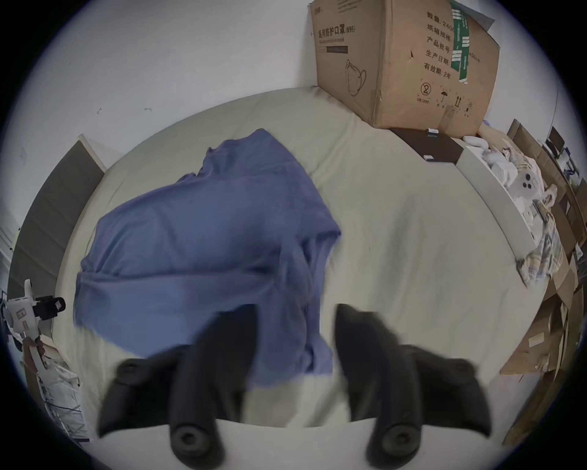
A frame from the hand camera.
The distance from the camera to the point at x=181, y=278 is 0.200 m.
The point at x=443, y=267 has a depth from the camera of 0.173 m.
The camera is separated from the point at x=413, y=165 by 0.280 m.
